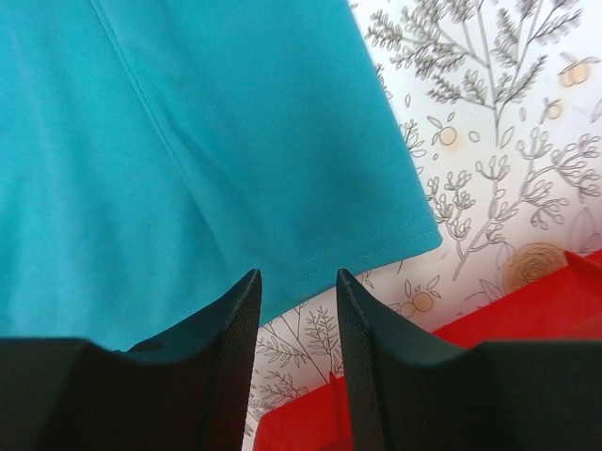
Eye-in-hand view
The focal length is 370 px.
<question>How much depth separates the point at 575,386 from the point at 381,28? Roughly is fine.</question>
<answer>about 14 cm</answer>
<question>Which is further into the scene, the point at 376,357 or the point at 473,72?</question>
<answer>the point at 473,72</answer>
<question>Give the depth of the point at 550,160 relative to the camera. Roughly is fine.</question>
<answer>about 19 cm</answer>
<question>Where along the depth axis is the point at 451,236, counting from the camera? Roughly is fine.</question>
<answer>about 20 cm</answer>
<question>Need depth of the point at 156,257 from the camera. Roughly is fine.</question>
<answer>about 20 cm</answer>
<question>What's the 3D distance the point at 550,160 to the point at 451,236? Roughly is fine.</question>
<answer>about 6 cm</answer>
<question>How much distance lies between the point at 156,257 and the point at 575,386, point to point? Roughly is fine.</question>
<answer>about 20 cm</answer>
